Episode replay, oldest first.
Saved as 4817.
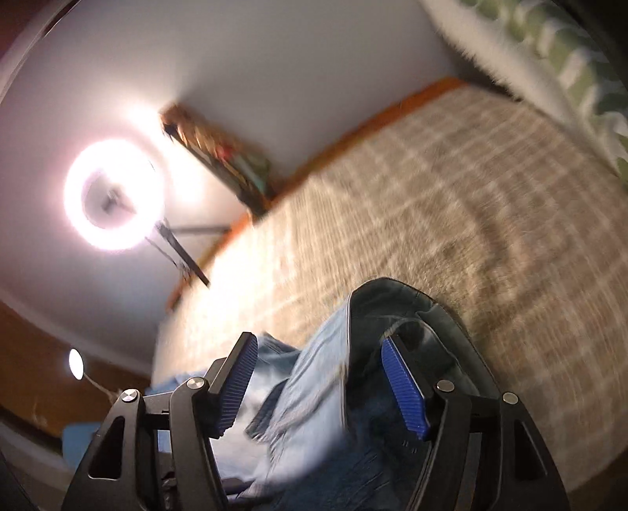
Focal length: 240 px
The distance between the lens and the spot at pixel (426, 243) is 221 millimeters.
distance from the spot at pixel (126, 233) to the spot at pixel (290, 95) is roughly 516 millimeters
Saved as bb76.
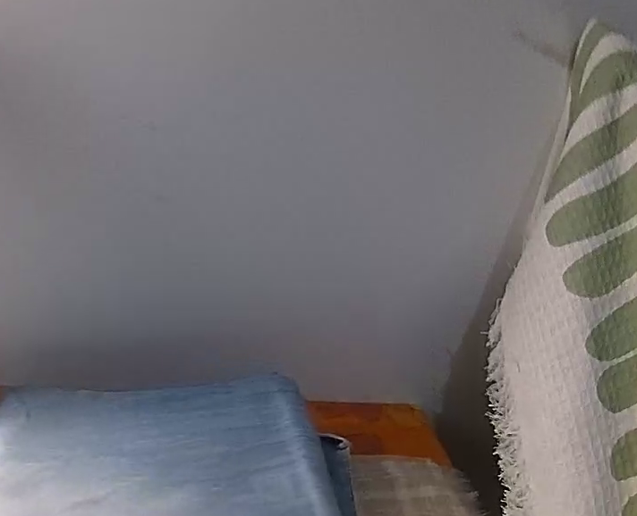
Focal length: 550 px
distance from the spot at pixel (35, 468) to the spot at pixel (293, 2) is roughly 391 millimeters
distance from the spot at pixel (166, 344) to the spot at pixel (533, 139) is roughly 387 millimeters
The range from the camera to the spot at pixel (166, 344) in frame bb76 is 472 millimeters.
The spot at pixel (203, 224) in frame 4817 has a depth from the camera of 629 millimeters.
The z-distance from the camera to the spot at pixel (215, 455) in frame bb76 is 367 millimeters.
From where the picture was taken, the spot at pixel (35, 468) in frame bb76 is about 323 millimeters away.
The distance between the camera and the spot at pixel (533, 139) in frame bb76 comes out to 478 millimeters.
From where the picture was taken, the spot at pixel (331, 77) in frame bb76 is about 420 millimeters away.
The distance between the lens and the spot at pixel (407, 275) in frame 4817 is 223 millimeters.
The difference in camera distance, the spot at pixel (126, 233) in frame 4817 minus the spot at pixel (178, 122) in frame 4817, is 124 millimeters.
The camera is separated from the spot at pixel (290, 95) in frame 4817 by 404 millimeters.
